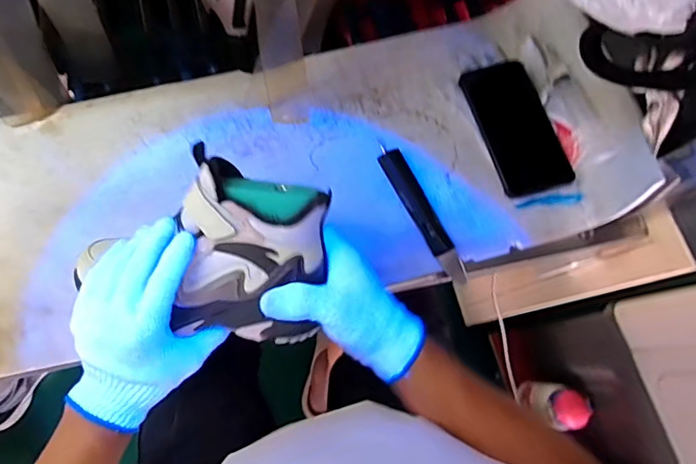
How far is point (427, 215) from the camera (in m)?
0.56
